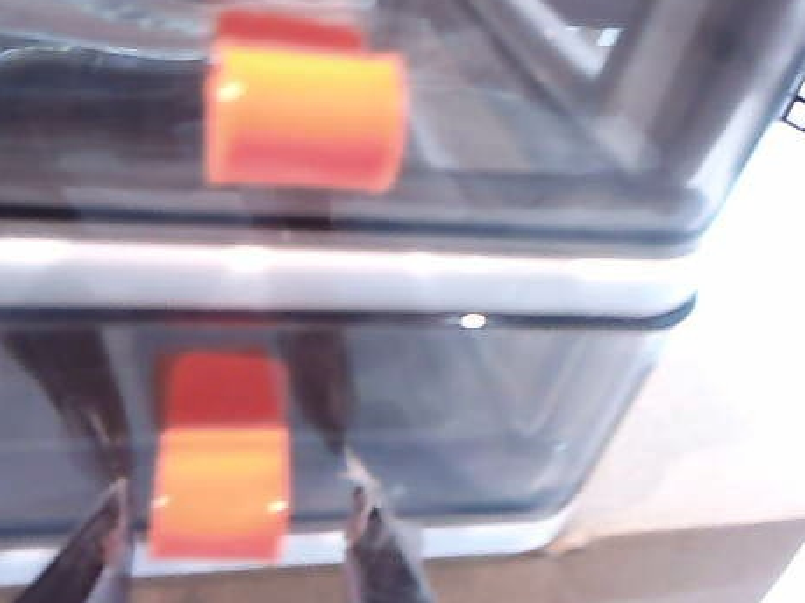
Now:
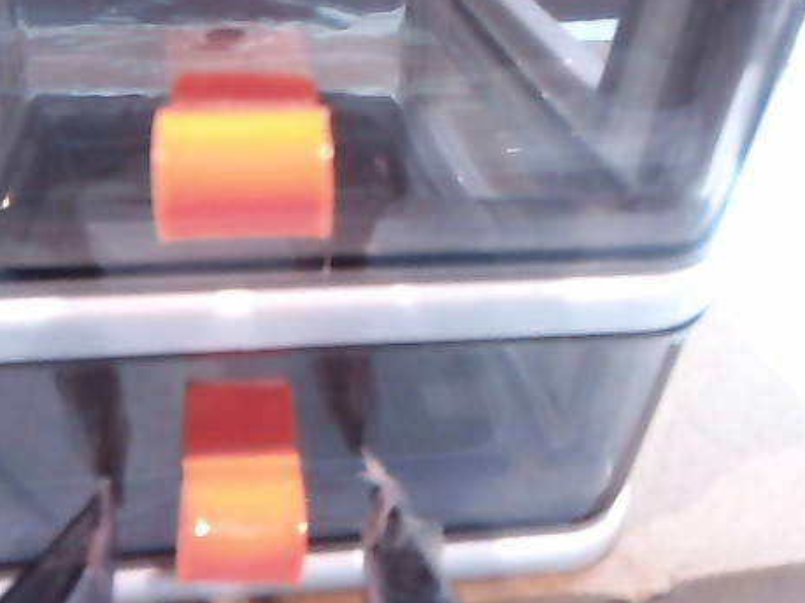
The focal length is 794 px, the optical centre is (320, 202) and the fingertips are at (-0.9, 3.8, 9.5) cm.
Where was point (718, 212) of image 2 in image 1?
[716, 204]
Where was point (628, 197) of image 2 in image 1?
[628, 182]
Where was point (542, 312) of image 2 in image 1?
[549, 290]
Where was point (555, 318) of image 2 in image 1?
[557, 295]
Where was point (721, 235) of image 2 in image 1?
[713, 230]
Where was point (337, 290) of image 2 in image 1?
[352, 253]
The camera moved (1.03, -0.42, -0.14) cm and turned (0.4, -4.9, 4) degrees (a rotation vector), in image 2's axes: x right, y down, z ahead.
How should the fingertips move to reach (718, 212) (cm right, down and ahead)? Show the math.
In image 1: (716, 204)
Lens distortion: small
Without the rotation = (716, 204) rotated by (-0.4, 4.9, -4) degrees = (804, 178)
Shift in x = 804 - 718 = 86 px
Pixels from centre = 804 - 320 = 484 px
Depth = (focal length * move right - pixels from centre * move ahead) / shift = (794 * 1.03 - 484 * (-0.14)) / 86 = (817.82 - (-67.76)) / 86 = 885.58 / 86 = 10.3 cm
Right of the camera = (x - centre x) * depth / focal length = (718 - 320) * 10.3 / 794 = 5.2 cm
Down from the camera = (y - centre y) * depth / focal length = (212 - 202) * 10.3 / 794 = 0.1 cm
Offset = (right, down, depth) - fingertips = (5.2, 0.1, 10.3) - (-0.9, 3.8, 9.5) = (6.1, -3.7, 0.8) cm
Between the fingers? no
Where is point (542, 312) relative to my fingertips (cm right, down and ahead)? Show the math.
In image 1: (549, 290)
Lens distortion: small
Without the rotation = (549, 290) rotated by (-0.4, 4.9, -4) degrees = (631, 279)
Shift in x = 631 - 542 = 89 px
Pixels from centre = 631 - 320 = 311 px
Depth = (focal length * move right - pixels from centre * move ahead) / shift = (794 * 1.03 - 311 * (-0.14)) / 89 = (817.82 - (-43.54)) / 89 = 861.36 / 89 = 9.7 cm
Right of the camera = (x - centre x) * depth / focal length = (542 - 320) * 9.7 / 794 = 2.7 cm
Down from the camera = (y - centre y) * depth / focal length = (312 - 202) * 9.7 / 794 = 1.3 cm
Offset = (right, down, depth) - fingertips = (2.7, 1.3, 9.7) - (-0.9, 3.8, 9.5) = (3.6, -2.5, 0.2) cm
Between the fingers? no
